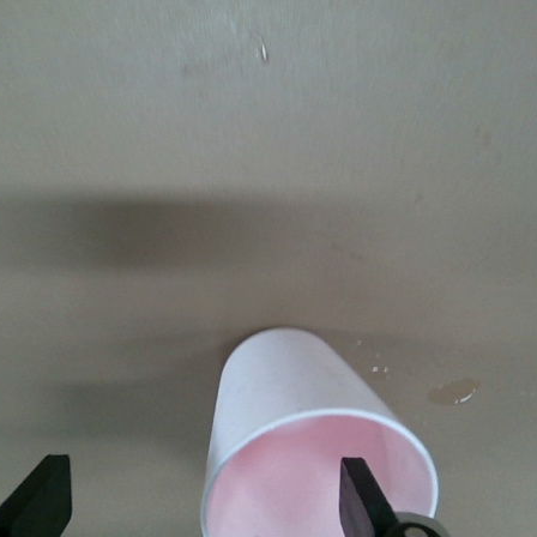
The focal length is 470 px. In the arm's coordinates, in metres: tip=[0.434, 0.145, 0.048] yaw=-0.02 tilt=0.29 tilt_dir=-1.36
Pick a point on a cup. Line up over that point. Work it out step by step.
Cup: at (295, 412)
Going straight down, the gripper lands at: (207, 468)
Offset right in the image ~ 0.027 m
Offset up in the image ~ 0.037 m
Image right, in the arm's axes = (cos(yaw), sin(yaw)) = (cos(-0.02), sin(-0.02)) = (1.000, -0.020)
Image up, in the arm's axes = (-sin(yaw), cos(yaw)) = (0.020, 1.000)
Move = offset right * image right + offset up * image up = 0.027 * (1.000, -0.020) + 0.037 * (0.020, 1.000) = (0.028, 0.036) m
Target = tip + move = (0.434, 0.145) + (0.028, 0.036) = (0.462, 0.181) m
Length of the move = sqrt(0.028**2 + 0.036**2) = 0.046 m
Lined up before the move (within 0.02 m)? 0.046 >= 0.02, so no
